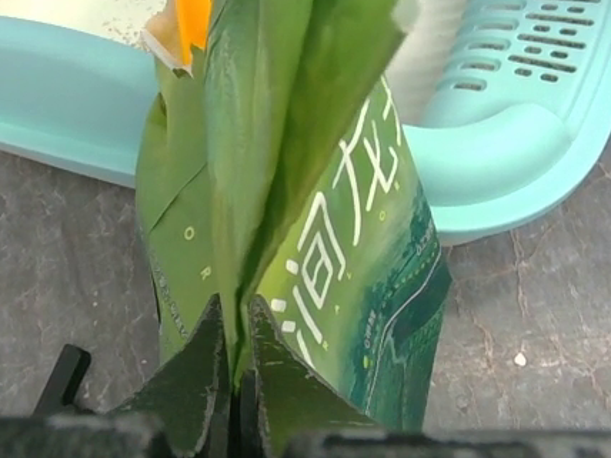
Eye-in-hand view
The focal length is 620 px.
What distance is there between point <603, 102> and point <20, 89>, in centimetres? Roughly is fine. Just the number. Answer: 30
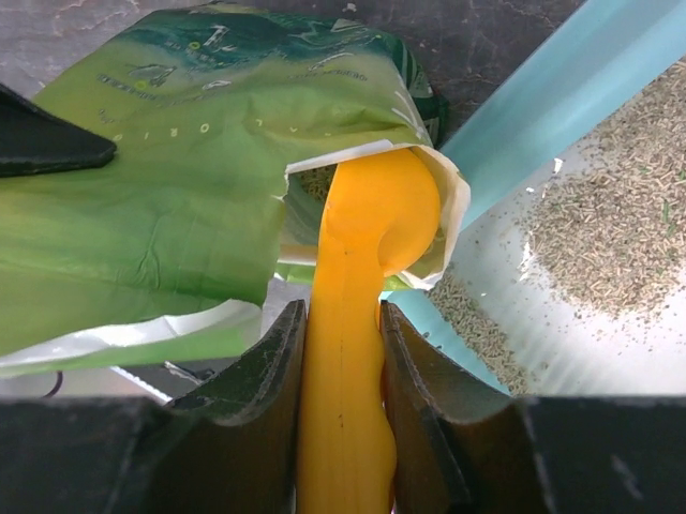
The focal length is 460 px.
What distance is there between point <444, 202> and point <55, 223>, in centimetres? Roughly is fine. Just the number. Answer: 14
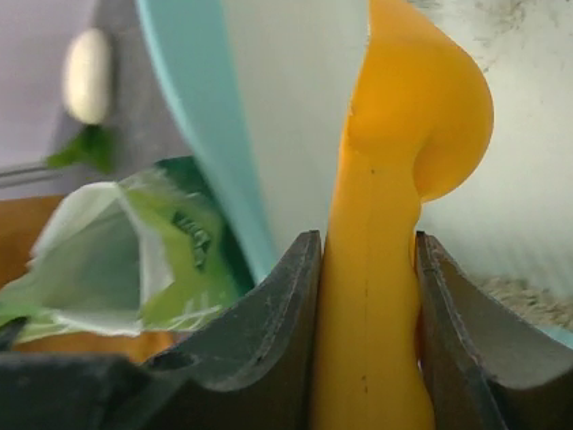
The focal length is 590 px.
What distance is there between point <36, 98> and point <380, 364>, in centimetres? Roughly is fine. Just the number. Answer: 100
